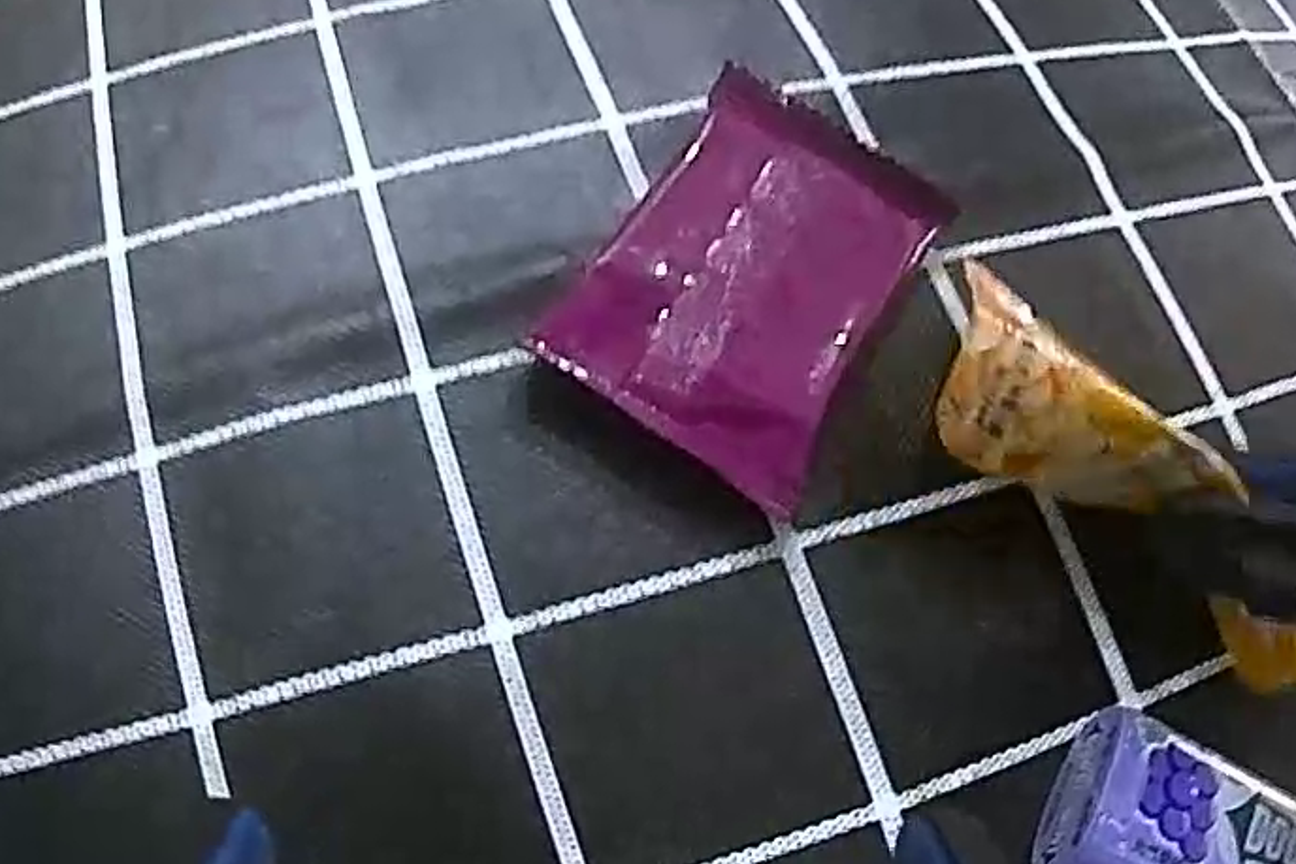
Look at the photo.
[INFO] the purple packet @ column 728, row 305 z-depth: 8 inches.
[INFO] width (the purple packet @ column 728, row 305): 2 inches.
